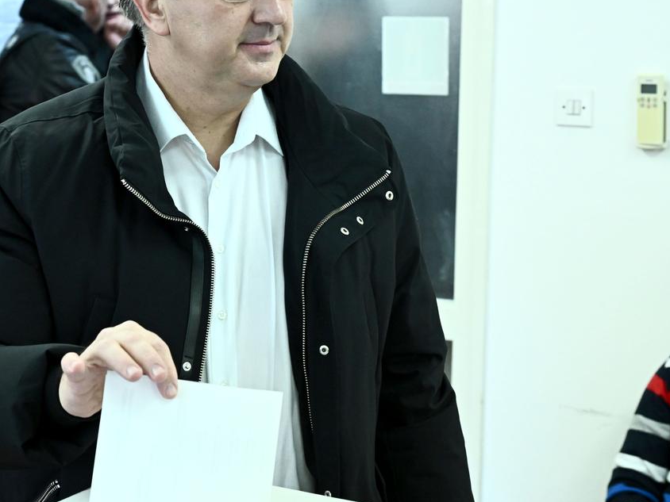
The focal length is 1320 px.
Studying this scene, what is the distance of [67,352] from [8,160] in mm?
275

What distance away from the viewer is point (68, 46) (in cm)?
391

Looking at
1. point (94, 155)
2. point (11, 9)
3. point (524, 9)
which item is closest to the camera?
point (94, 155)

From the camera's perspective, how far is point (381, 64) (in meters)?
3.14

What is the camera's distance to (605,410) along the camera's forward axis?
9.69 ft

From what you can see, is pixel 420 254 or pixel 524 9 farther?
pixel 524 9

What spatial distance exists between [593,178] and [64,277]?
1.72 metres

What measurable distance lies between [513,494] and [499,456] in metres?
0.09

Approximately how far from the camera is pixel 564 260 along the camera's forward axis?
293 cm

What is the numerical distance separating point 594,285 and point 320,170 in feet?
4.95

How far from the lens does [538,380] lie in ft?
9.86

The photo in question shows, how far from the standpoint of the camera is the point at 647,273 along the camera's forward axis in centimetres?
286

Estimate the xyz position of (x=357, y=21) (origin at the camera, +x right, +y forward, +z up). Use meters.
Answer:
(0.05, 3.14, 0.55)

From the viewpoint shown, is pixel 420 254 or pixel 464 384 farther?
pixel 464 384

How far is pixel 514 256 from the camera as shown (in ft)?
9.77

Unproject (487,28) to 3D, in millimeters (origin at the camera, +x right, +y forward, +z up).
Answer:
(333, 2905, 486)

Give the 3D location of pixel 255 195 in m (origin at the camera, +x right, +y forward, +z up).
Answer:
(-0.09, 1.52, 0.06)

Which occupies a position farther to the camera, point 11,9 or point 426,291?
point 11,9

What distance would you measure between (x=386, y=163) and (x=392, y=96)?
1586 millimetres

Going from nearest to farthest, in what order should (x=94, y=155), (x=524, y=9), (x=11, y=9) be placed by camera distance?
(x=94, y=155)
(x=524, y=9)
(x=11, y=9)

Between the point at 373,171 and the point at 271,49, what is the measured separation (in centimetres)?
20

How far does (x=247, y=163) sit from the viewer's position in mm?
1532

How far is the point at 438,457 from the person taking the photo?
1661 millimetres
